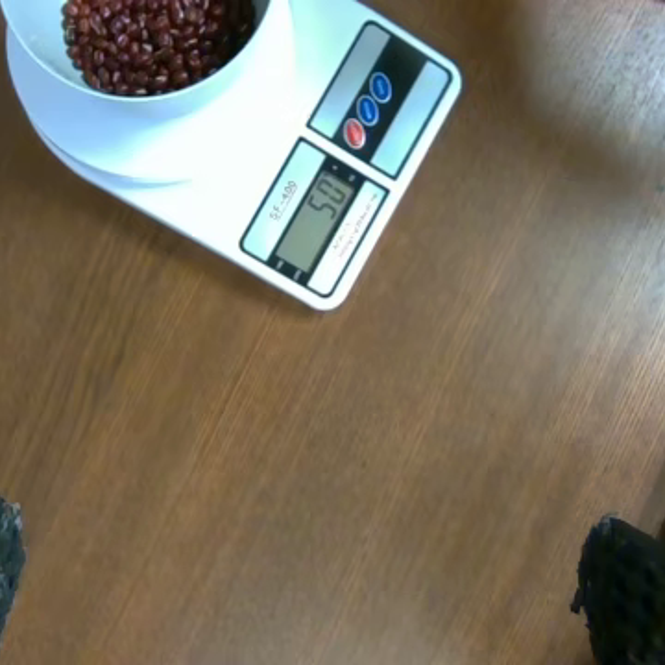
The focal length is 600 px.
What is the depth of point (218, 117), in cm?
29.4
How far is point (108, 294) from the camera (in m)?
0.330
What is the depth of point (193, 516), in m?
0.325
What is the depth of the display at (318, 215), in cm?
31.9
